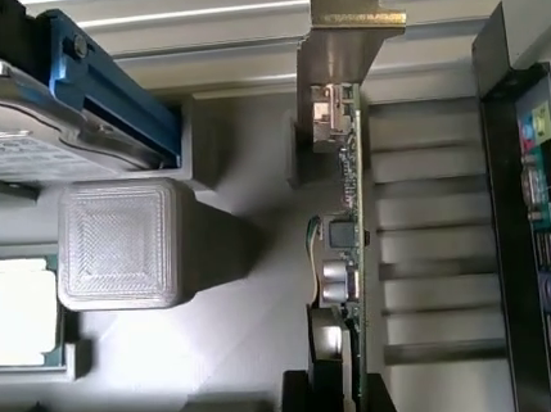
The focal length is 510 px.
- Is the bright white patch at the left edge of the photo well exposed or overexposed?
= Overexposed
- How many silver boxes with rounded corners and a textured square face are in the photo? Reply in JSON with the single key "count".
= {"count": 1}
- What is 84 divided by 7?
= 12
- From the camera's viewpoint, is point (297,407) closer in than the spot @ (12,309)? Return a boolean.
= True
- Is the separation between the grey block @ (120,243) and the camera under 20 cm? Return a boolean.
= True
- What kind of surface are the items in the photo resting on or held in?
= They are on a smooth grey surface with raised holders and slots.
